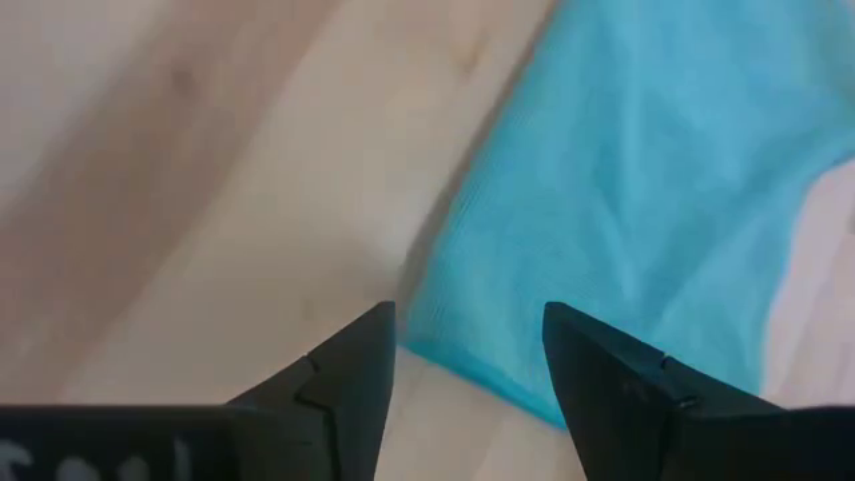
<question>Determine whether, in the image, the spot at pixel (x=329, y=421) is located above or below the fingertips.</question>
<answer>below</answer>
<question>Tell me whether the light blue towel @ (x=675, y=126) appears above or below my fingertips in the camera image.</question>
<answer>above</answer>
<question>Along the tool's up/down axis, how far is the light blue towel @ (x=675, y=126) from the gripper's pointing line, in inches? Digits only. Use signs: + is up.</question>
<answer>+1.4</answer>
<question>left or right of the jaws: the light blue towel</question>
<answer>right</answer>
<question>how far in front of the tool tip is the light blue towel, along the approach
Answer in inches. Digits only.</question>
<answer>4.8</answer>
